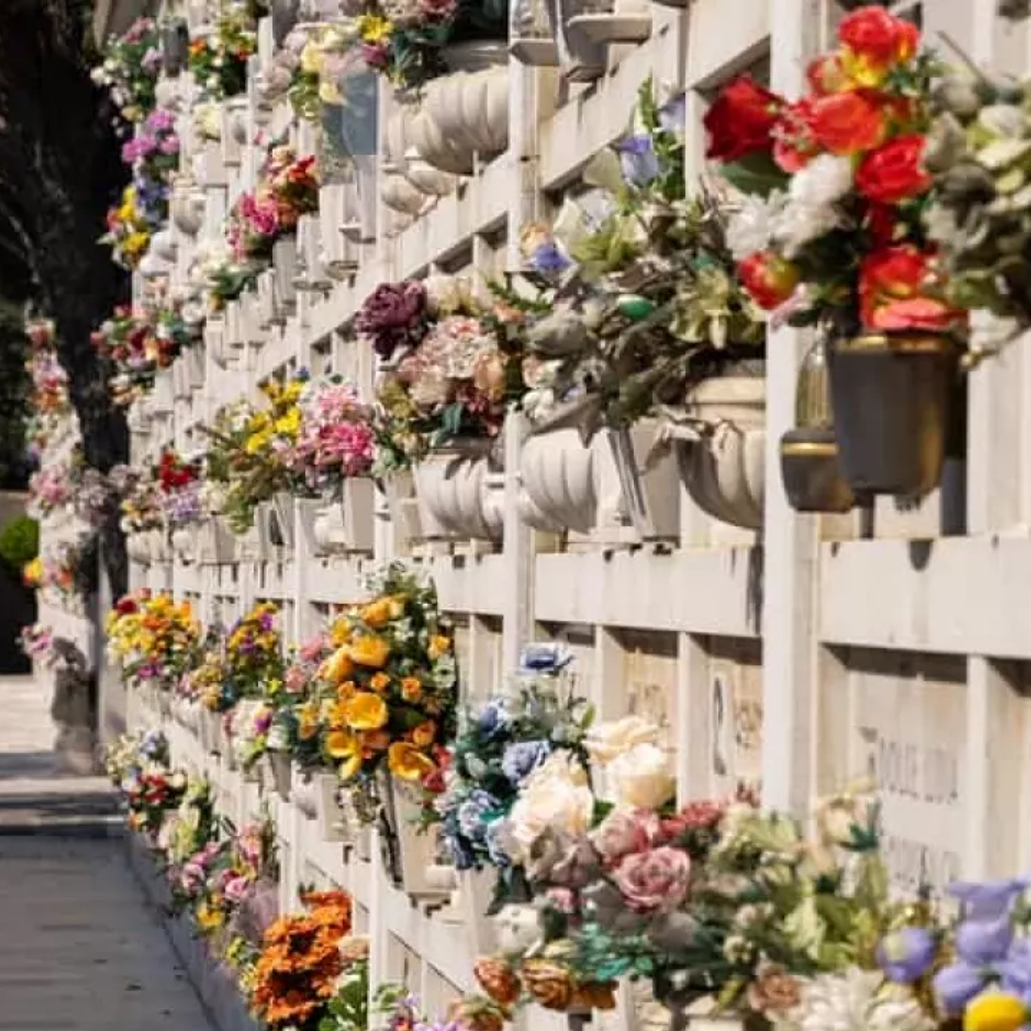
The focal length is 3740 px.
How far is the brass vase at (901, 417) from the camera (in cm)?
474.2
